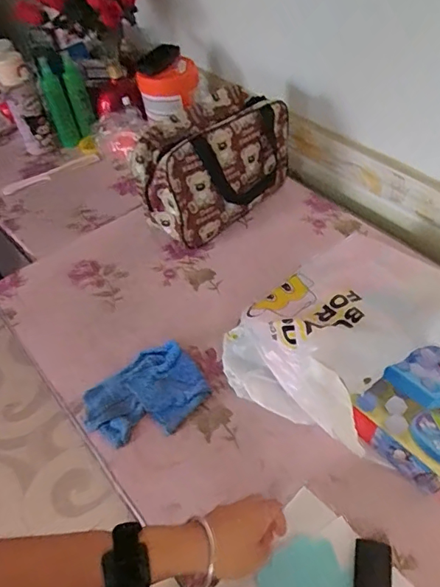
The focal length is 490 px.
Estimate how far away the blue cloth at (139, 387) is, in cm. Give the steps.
Endpoints: (87, 431), (191, 357)
Real size ~ 17.7 cm
Apparent size = sqrt((191 - 87)**2 + (431 - 357)**2) = 128 px
Distance from the camera = focal length * real size / apparent size = 490 * 17.7 / 128 = 67.8 cm
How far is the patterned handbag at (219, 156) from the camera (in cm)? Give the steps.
Endpoints: (144, 211), (285, 104)
Real size ~ 32.1 cm
Apparent size = sqrt((285 - 144)**2 + (211 - 104)**2) = 177 px
Distance from the camera = focal length * real size / apparent size = 490 * 32.1 / 177 = 88.9 cm
